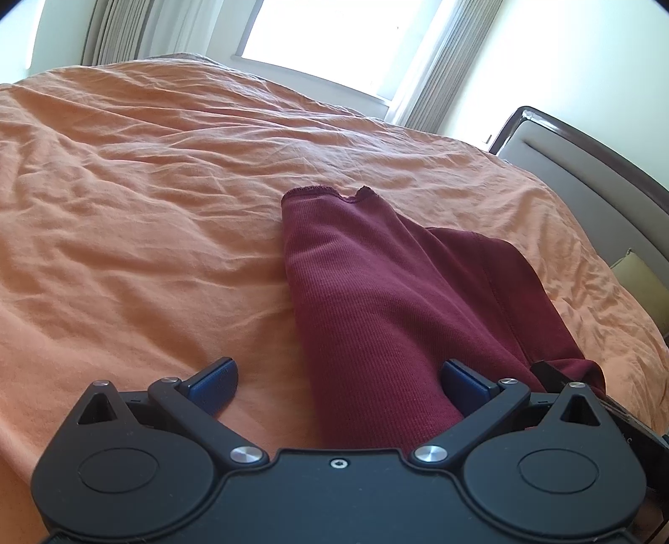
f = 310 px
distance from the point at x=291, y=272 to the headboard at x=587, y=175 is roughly 163cm
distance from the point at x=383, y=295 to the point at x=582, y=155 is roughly 169cm
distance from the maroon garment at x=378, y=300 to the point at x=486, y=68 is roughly 292cm
